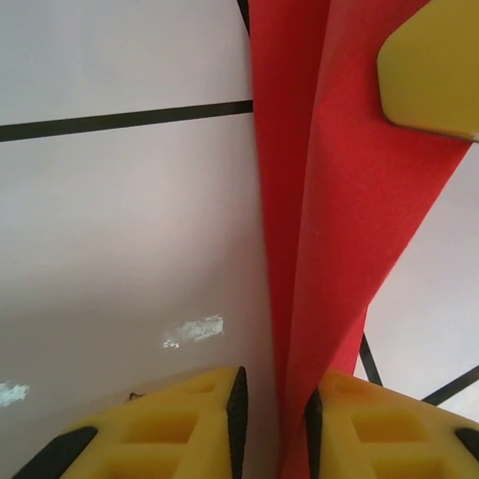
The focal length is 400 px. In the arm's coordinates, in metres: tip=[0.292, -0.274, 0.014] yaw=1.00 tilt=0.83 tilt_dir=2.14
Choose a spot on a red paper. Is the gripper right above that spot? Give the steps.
Red paper: pixel (353, 182)
Where the gripper would land: (276, 385)
Error right in the image ~ 0.001 m
Error up in the image ~ 0.039 m
Image right, in the arm's axes = (cos(yaw), sin(yaw)) = (cos(1.00), sin(1.00)) = (0.540, 0.841)
Image up, in the arm's axes = (-sin(yaw), cos(yaw)) = (-0.841, 0.540)
Move = error right * image right + error up * image up = 0.001 * (0.540, 0.841) + 0.039 * (-0.841, 0.540) = (-0.032, 0.022) m
Target = tip + move = (0.292, -0.274) + (-0.032, 0.022) = (0.260, -0.252) m
Length of the move = sqrt((-0.032)**2 + 0.022**2) = 0.039 m
Lined up (within 0.02 m)? 0.039 >= 0.02, so no
